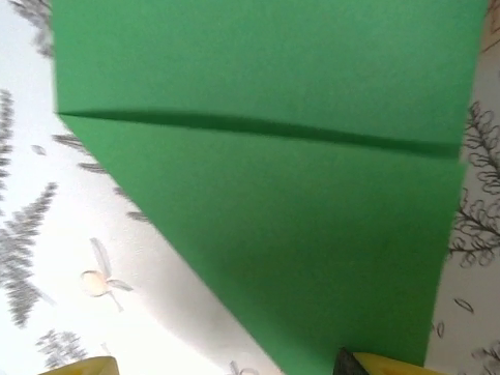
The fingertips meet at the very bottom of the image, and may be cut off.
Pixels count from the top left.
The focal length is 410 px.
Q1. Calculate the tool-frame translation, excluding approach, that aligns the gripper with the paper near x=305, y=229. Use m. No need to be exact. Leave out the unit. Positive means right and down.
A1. [+0.02, -0.03]

